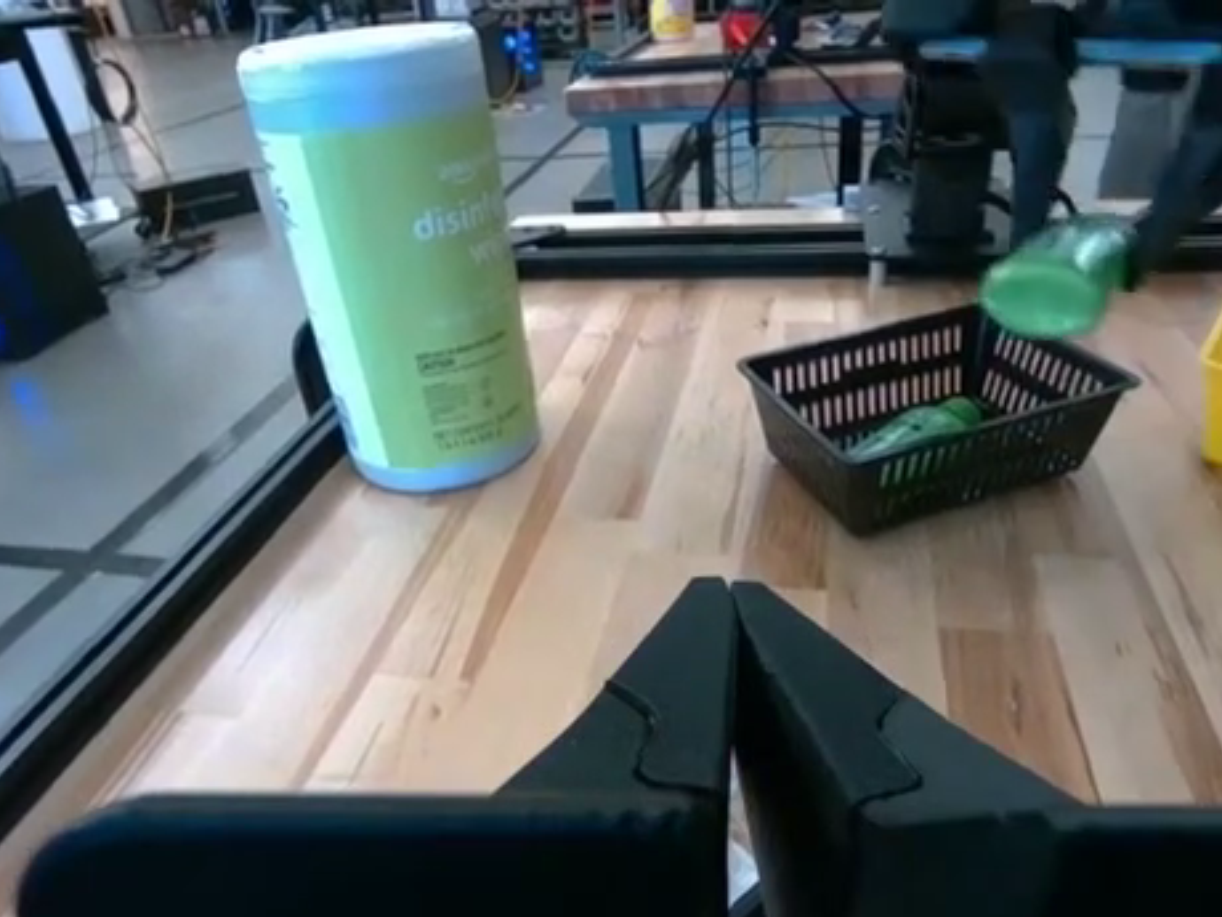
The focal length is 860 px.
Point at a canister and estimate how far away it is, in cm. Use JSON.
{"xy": [394, 253], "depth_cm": 38.8}
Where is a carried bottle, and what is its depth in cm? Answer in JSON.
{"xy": [1055, 275], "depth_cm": 27.5}
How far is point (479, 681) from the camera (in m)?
0.340
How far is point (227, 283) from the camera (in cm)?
381.4
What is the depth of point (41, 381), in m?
3.046
